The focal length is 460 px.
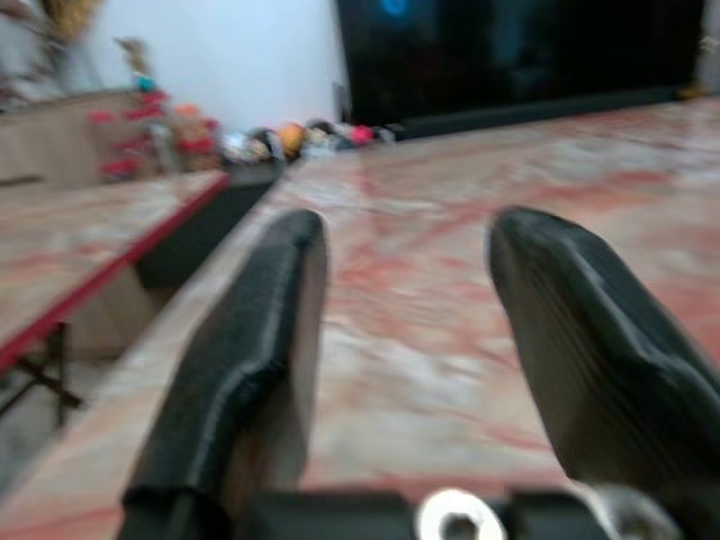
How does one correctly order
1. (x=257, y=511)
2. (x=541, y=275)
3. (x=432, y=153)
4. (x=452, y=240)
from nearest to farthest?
1. (x=257, y=511)
2. (x=541, y=275)
3. (x=452, y=240)
4. (x=432, y=153)

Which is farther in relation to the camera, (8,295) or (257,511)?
(8,295)

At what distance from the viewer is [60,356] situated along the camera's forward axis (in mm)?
822

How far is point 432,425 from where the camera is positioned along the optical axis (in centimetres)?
21.7

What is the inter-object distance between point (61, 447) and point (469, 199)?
405 mm

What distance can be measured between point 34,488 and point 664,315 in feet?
0.924

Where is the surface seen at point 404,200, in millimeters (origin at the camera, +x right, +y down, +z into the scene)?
(48, -71, 524)

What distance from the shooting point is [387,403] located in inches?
9.25

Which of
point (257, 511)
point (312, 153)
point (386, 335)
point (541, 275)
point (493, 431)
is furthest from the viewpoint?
point (312, 153)

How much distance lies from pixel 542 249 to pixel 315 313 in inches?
1.52

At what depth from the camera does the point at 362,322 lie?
12.08 inches

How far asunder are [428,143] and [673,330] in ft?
2.506

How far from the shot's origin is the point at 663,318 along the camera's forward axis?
2.36 inches

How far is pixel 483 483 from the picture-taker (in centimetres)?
18.5

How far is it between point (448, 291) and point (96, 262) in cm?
40.6

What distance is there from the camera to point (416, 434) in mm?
214

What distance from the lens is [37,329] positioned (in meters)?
0.417

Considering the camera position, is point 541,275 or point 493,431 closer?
point 541,275

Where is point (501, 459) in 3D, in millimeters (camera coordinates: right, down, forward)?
(59, 83, 194)

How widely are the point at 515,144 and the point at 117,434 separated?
24.91 inches

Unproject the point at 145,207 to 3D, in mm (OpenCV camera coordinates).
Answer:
(-353, -91, 743)

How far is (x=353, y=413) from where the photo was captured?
0.765 ft
